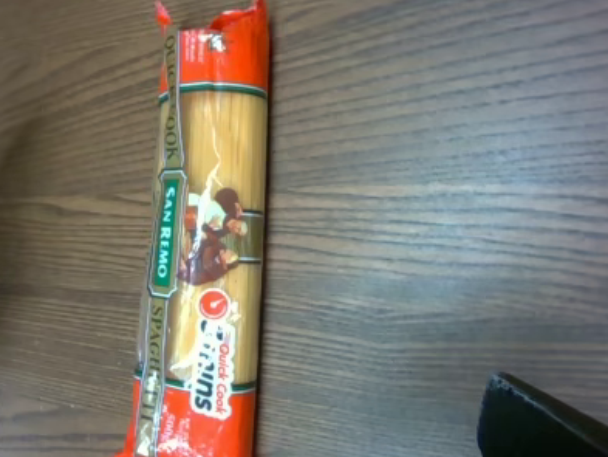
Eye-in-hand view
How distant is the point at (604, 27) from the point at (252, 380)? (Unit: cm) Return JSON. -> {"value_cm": 27.4}
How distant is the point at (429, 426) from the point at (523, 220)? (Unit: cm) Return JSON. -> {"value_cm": 12.4}
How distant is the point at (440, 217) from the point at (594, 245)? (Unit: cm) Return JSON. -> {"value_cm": 7.5}
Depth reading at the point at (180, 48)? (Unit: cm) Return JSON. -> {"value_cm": 30.4}
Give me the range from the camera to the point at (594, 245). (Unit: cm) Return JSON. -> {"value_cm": 27.6}
